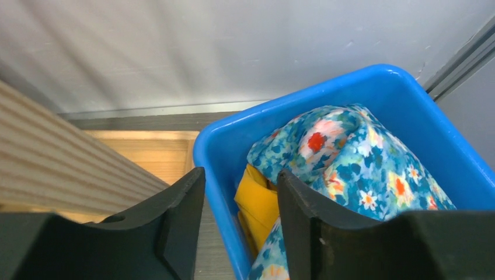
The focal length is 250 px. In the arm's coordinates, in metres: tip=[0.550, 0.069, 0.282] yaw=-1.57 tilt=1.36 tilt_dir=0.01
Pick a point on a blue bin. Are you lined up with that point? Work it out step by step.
Blue bin: pixel (216, 151)
Spot straight below the gripper: (246, 223)
Offset right in the image ≈ -0.039 m
Offset up in the image ≈ 0.090 m
Image right, in the arm's axes = (cos(yaw), sin(yaw)) = (cos(-1.57), sin(-1.57)) = (0.001, -1.000)
Image up, in the arm's axes = (-sin(yaw), cos(yaw)) = (1.000, 0.001)
Move = offset right · image right + offset up · image up = -0.039 · (0.001, -1.000) + 0.090 · (1.000, 0.001) = (0.090, 0.039) m
Target = tip + move = (0.550, 0.069) + (0.090, 0.039) = (0.640, 0.108) m
Length of the move = √(0.090² + 0.039²) = 0.098 m
Lined up (within 0.02 m)? 0.098 ≥ 0.02, so no
